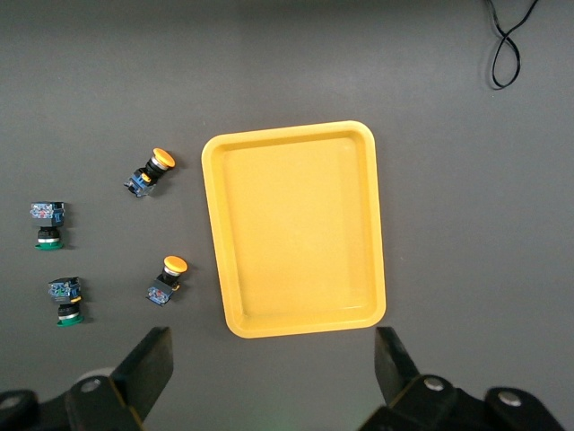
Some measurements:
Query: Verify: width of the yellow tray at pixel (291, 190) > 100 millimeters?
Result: Yes
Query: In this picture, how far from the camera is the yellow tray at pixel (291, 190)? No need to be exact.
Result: Around 22 inches.
